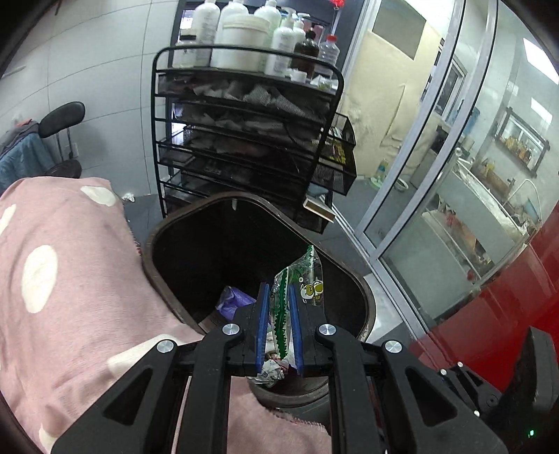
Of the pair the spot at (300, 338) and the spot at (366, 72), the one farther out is the spot at (366, 72).
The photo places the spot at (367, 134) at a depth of 1477 millimetres.
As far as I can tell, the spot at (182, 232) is 297 millimetres from the camera.
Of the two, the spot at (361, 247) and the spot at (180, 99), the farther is the spot at (361, 247).
